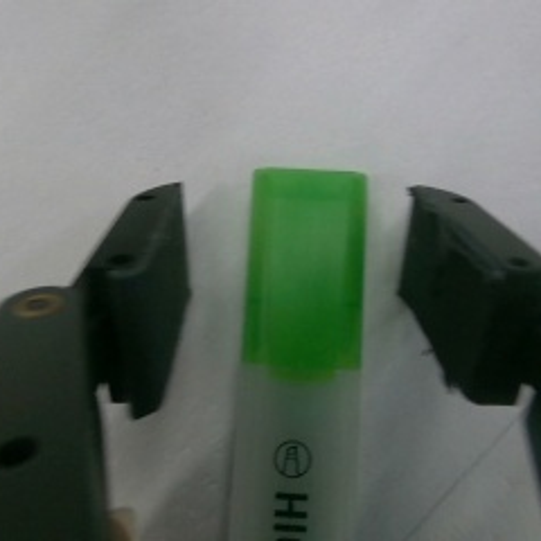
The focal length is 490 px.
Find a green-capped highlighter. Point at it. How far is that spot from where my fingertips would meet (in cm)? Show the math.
Where the fingertips would meet: pixel (285, 249), depth ≈ 10.8 cm
Green-capped highlighter: pixel (305, 339), depth ≈ 9.2 cm
Ahead = object depth - fingertip depth = 9.2 - 10.8 = -1.6 cm
Right of the fingertips ≈ 0.3 cm
Down from the fingertips ≈ 1.7 cm
Distance = √(ahead² + right² + down²) = √((-1.6)² + 0.3² + 1.7²) = 2.4 cm
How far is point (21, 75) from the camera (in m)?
0.112
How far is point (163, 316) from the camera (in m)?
0.082
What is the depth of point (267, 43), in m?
0.111
